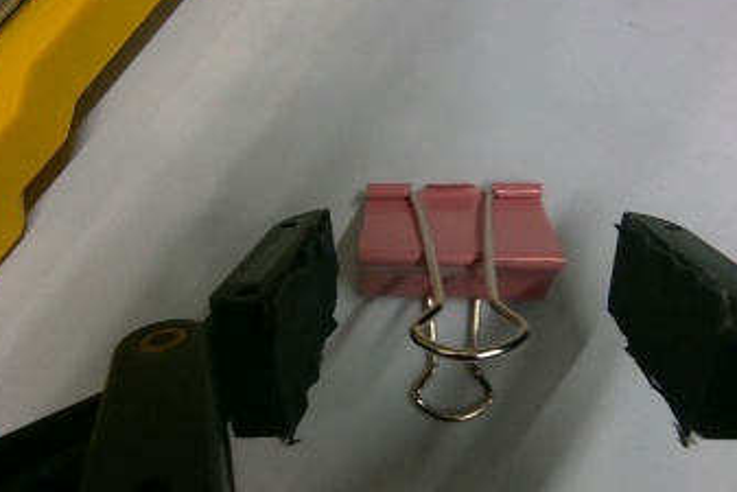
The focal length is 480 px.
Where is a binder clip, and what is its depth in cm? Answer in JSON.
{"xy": [458, 241], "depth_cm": 9.8}
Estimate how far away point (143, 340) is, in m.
0.063
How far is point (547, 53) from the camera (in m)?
0.126
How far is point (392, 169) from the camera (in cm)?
12.0
